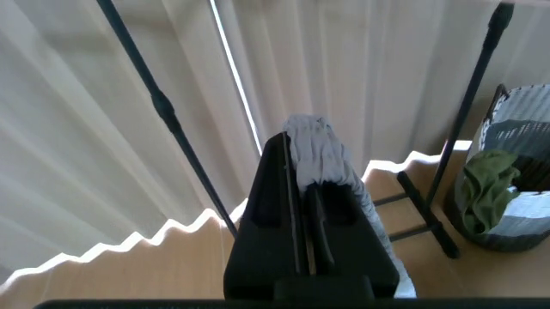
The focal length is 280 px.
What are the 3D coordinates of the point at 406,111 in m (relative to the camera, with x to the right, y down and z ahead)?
(0.508, -0.163, 1.043)

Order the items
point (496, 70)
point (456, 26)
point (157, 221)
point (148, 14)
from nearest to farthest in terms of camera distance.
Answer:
point (148, 14) → point (456, 26) → point (496, 70) → point (157, 221)

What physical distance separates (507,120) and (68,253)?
6.354 feet

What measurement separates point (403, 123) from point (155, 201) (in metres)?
1.066

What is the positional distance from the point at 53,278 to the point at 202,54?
1.266 m

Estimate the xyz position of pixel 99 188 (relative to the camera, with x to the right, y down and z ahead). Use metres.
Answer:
(-0.648, 0.129, 1.043)

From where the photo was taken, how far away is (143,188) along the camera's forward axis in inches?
43.98

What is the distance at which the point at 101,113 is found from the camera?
32.39 inches

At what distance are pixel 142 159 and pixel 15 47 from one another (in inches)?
17.56

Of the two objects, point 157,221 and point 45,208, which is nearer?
point 45,208

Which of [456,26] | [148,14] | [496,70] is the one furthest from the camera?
[496,70]

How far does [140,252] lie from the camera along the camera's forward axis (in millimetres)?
1263

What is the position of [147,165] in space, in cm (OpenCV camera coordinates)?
(-44.8, 4.0, 100.4)

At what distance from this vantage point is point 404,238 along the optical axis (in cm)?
108.4

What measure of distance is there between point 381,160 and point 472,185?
1.725 feet

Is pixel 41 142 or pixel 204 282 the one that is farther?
pixel 204 282

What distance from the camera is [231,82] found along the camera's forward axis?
83.4cm

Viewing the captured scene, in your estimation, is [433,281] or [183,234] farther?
[183,234]

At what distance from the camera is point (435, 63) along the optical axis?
0.904 meters

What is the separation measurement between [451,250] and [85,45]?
1.325 m

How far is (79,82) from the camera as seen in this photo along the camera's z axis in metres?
0.745

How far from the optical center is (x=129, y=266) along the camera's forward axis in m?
1.231

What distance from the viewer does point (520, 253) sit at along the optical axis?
981 millimetres
